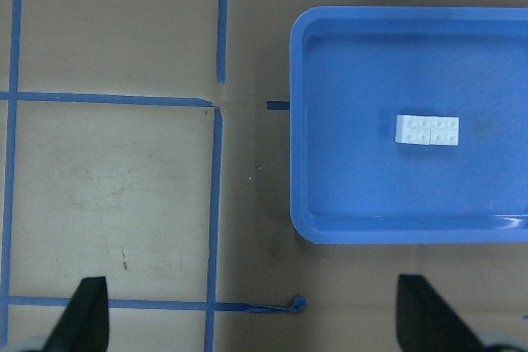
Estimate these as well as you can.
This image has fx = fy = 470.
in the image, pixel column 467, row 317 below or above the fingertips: below
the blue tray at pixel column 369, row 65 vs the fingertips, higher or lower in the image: higher
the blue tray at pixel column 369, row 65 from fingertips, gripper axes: 0.164 metres to the right; 0.065 metres up; 0.413 metres forward
